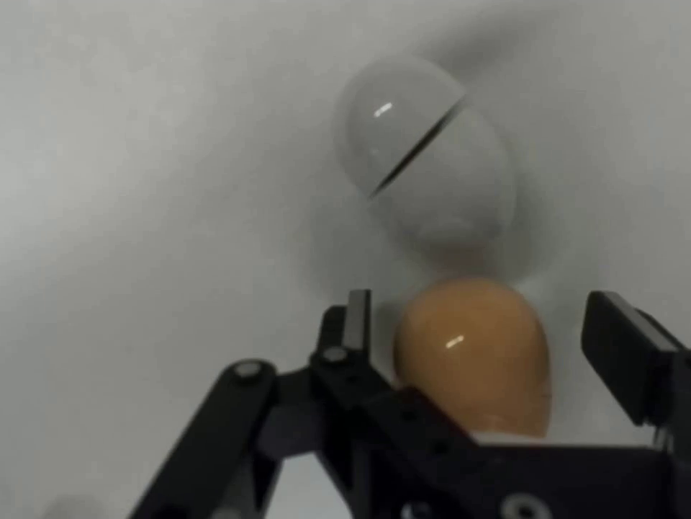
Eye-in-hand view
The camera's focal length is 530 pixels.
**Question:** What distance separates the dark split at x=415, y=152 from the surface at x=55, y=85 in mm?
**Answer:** 122 mm.

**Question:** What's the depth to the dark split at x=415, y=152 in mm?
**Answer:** 132 mm.

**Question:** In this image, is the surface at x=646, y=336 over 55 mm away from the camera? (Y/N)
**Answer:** Y.

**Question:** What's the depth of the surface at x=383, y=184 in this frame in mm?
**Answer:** 138 mm.

